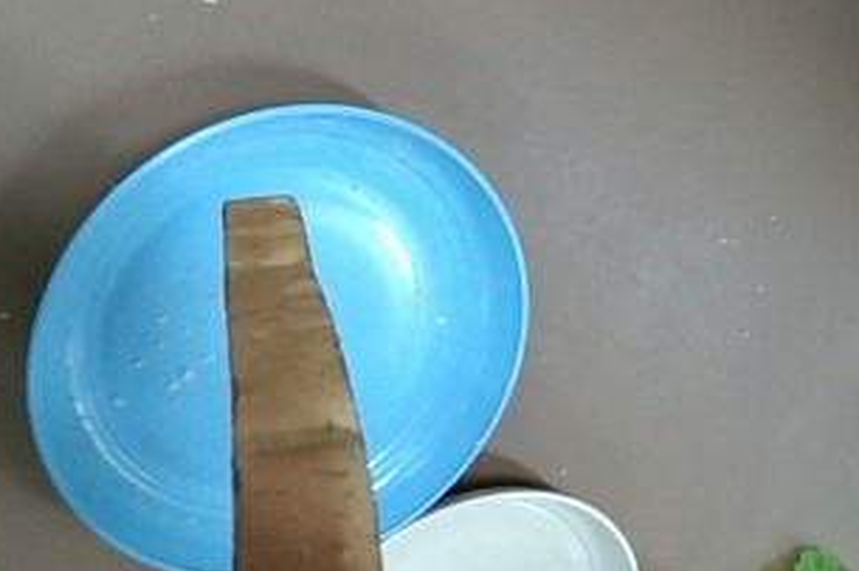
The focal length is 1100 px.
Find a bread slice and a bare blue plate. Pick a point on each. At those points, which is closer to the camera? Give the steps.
Bread slice: at (299, 431), depth ≈ 14.5 cm
Bare blue plate: at (130, 378), depth ≈ 40.8 cm
Depths: 14.5 < 40.8
Closer: bread slice
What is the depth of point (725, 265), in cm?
52.5
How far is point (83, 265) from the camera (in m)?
0.373
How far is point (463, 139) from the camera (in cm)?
43.9
